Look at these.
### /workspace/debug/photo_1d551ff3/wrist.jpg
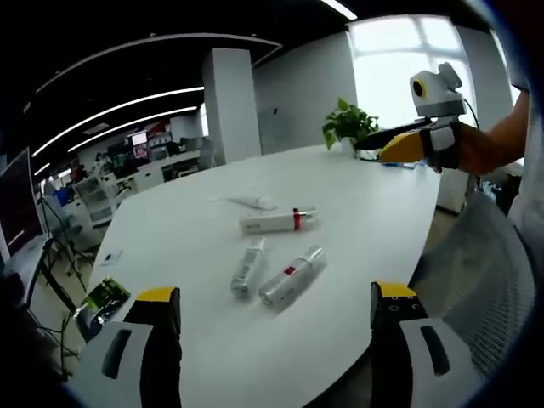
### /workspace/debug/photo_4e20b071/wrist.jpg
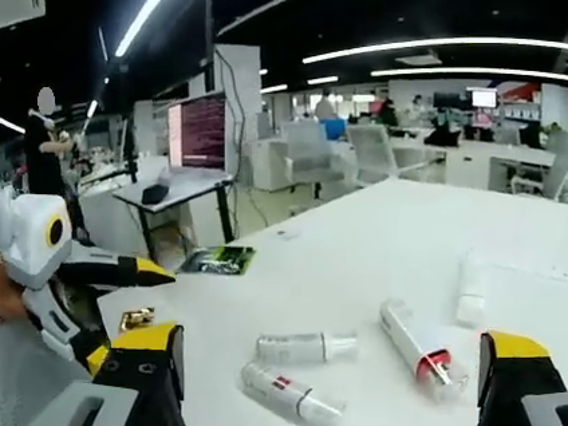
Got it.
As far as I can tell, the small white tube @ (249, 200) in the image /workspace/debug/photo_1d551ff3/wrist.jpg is 55.4 cm from the camera.
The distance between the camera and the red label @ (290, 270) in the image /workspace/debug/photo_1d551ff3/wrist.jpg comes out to 23.8 cm.
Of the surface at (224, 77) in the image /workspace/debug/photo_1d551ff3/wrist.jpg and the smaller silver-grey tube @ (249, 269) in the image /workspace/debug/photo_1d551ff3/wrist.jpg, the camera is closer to the smaller silver-grey tube @ (249, 269) in the image /workspace/debug/photo_1d551ff3/wrist.jpg.
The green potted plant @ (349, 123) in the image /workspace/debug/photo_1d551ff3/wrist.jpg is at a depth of 94.3 cm.
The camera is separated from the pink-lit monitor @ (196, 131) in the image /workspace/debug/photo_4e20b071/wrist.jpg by 80.6 cm.
